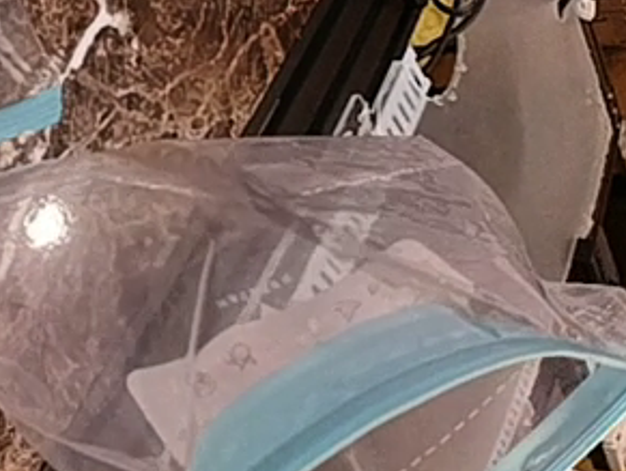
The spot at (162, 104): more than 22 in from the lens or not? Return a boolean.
false
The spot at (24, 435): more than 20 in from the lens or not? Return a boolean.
false
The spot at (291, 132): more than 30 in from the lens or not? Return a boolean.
false
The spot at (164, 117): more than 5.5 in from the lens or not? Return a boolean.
true
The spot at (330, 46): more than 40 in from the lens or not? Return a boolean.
false
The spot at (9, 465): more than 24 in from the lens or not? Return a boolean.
false
